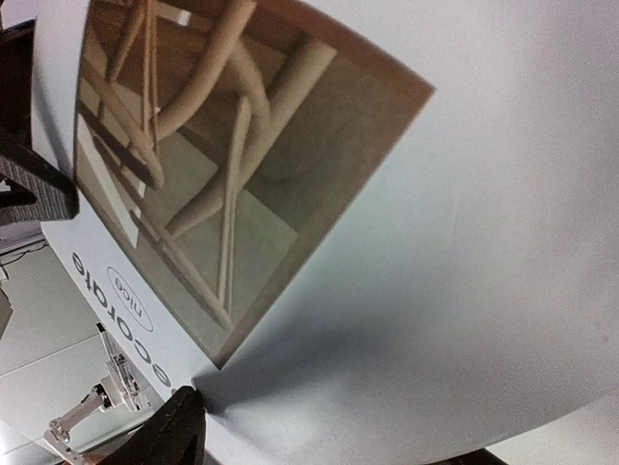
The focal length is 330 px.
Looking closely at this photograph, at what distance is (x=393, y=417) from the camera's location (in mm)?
51

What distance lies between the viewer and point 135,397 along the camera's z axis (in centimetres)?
88.5

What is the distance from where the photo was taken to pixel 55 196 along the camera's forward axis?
0.291 feet

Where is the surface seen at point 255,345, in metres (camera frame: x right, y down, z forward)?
(-0.010, 0.024, 0.068)

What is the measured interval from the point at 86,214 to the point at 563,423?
7.23 inches

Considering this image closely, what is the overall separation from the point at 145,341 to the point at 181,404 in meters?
0.034

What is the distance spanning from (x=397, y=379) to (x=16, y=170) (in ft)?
0.393

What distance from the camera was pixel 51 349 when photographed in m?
1.412

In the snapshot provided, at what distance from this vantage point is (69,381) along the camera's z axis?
1.504 metres

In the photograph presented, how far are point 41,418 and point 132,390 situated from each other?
1328 millimetres

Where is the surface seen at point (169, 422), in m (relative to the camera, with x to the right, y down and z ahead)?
(-0.033, 0.047, 0.069)

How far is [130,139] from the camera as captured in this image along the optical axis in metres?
0.070

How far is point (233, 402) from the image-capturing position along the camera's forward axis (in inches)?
3.21

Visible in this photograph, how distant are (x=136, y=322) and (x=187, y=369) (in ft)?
0.088

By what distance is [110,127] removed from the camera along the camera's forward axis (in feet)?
0.241

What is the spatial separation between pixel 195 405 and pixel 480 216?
90 millimetres

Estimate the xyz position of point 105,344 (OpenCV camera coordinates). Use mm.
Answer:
(-564, 318, 808)

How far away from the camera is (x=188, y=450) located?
0.252 ft
